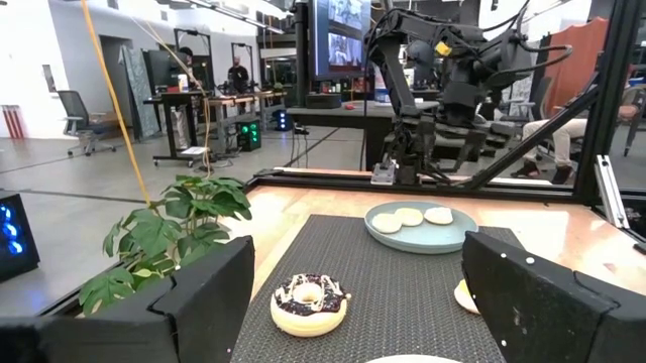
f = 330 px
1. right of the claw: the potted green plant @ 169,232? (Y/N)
N
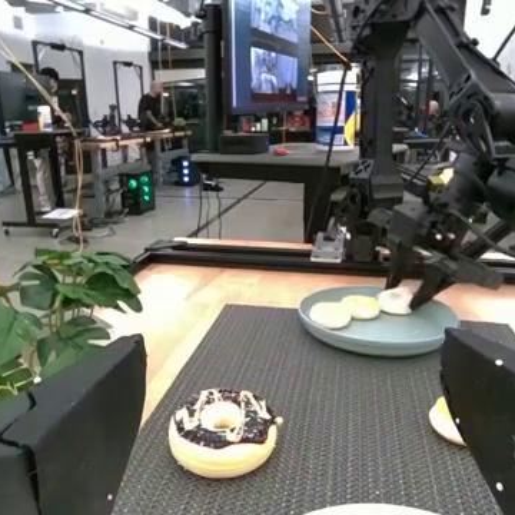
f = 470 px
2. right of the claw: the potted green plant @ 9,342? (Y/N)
N
